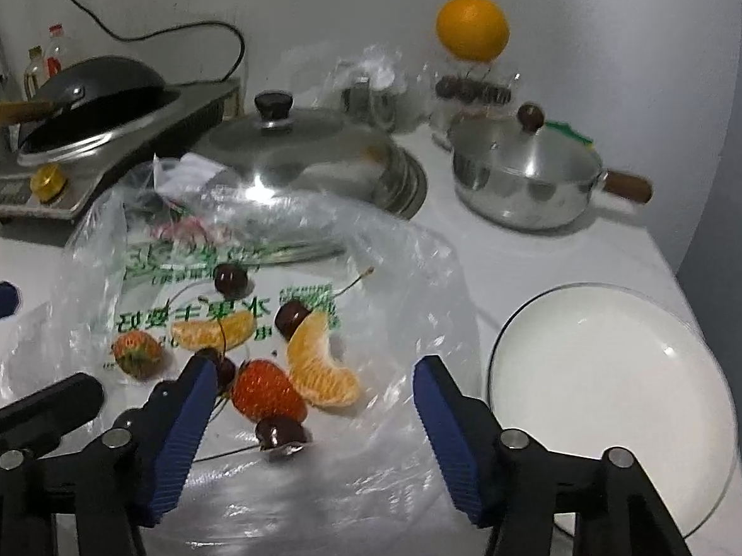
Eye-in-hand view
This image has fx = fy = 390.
(1) If a curtain were drawn across the photo starting from the left edge, would the plastic bag at (255, 531) be hidden before the centre is?
Solution: yes
(2) Which side edge of the image, right or left, would the plastic bag at (255, 531) reach if pushed sideways along the longest route out?
Solution: right
